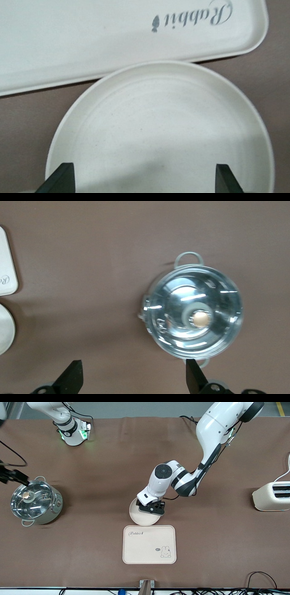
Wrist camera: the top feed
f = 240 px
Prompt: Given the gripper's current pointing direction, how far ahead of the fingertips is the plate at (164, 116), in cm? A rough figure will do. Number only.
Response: 7

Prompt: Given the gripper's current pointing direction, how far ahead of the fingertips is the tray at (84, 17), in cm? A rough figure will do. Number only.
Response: 7

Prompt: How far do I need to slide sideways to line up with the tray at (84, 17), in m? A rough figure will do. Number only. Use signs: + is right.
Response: -0.06

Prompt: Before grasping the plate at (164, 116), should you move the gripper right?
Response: yep

